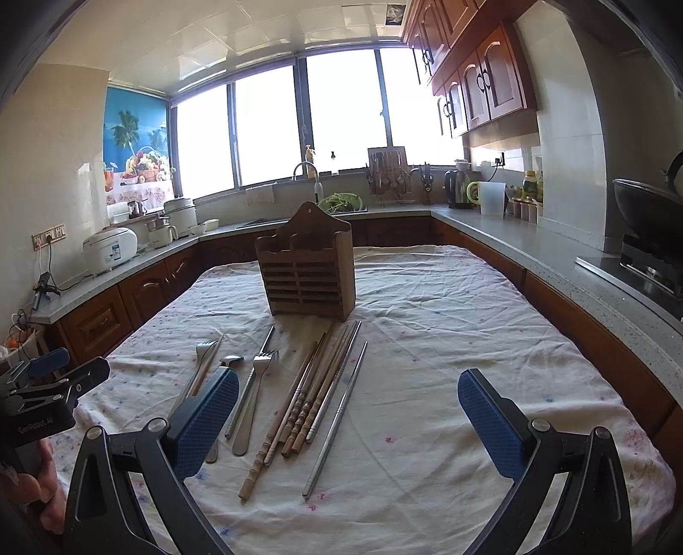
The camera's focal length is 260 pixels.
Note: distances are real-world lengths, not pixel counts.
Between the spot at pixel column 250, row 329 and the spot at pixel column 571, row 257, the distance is 684mm.
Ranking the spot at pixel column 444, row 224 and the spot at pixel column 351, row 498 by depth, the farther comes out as the spot at pixel column 444, row 224.
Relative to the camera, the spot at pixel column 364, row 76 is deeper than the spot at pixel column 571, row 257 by 1197mm.
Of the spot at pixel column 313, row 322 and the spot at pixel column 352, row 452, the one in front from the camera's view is the spot at pixel column 352, row 452.
